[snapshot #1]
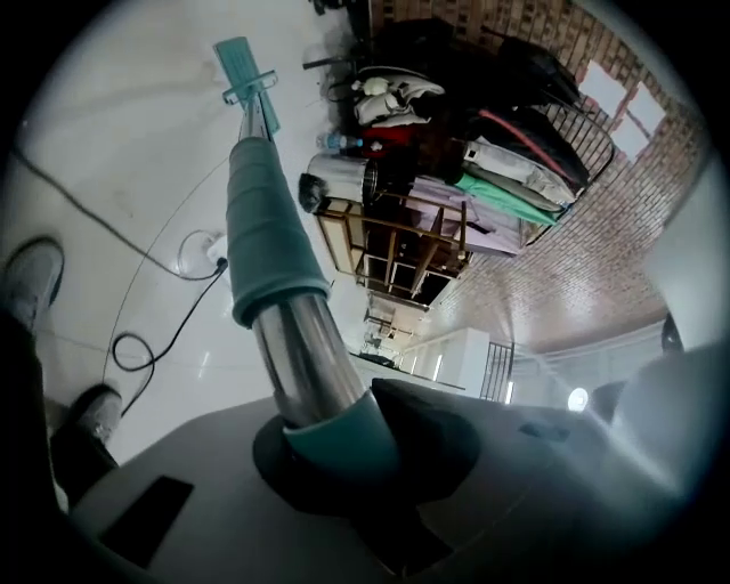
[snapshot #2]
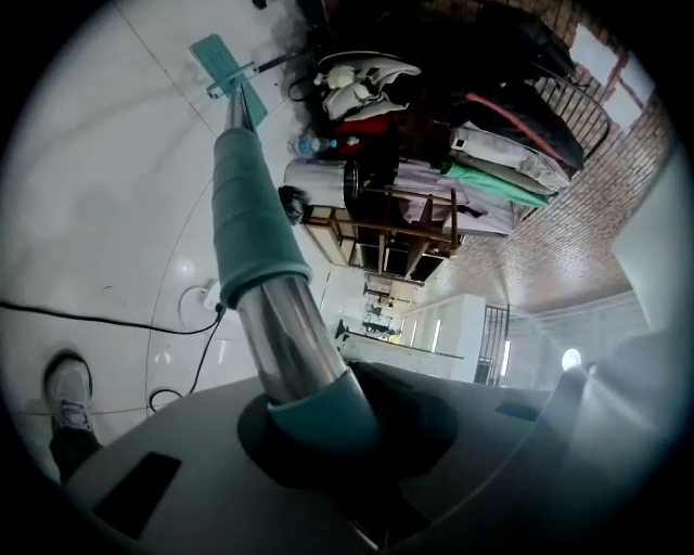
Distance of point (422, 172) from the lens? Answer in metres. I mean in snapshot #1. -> Approximately 0.933 meters.
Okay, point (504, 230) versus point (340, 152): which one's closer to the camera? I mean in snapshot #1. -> It looks like point (340, 152) is nearer.
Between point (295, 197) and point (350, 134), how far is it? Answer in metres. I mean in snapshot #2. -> Roughly 0.380 meters.
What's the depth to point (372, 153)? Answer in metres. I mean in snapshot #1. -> About 0.785 meters from the camera.
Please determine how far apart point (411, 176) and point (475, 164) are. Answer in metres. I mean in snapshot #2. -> 0.446 meters or so.
